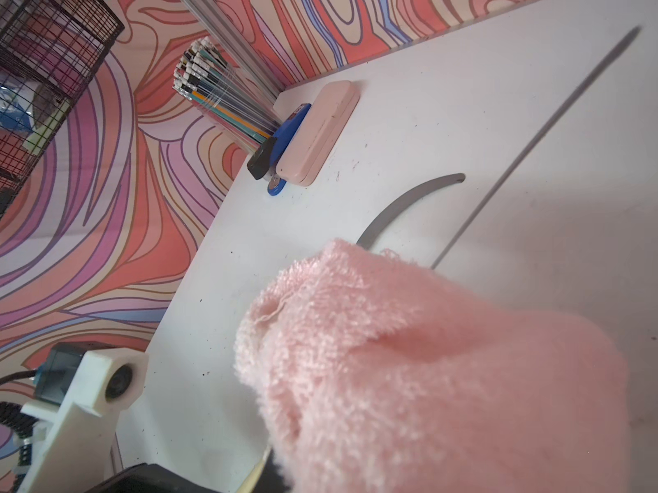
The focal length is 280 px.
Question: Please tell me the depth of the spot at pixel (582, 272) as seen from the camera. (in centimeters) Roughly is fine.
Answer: 19

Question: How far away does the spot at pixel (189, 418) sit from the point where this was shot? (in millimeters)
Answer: 371

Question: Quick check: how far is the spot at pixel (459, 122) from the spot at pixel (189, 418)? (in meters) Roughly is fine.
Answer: 0.48

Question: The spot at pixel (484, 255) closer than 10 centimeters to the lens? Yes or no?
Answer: no

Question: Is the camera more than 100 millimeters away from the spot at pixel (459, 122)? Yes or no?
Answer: yes

